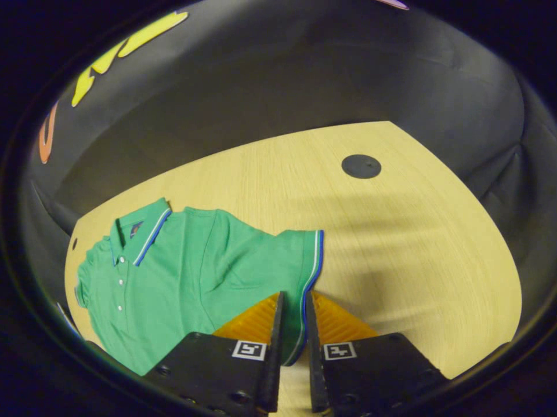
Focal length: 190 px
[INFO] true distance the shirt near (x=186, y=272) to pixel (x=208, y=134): 0.267 m
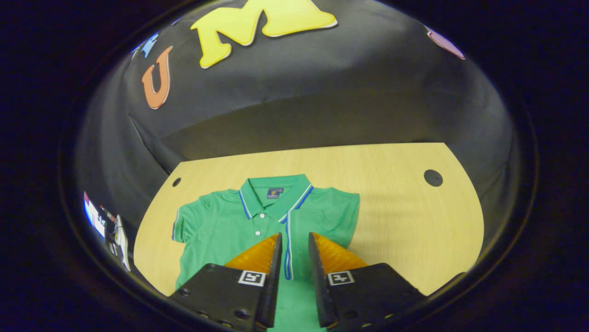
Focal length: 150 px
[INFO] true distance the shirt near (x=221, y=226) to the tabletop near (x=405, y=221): 0.363 m
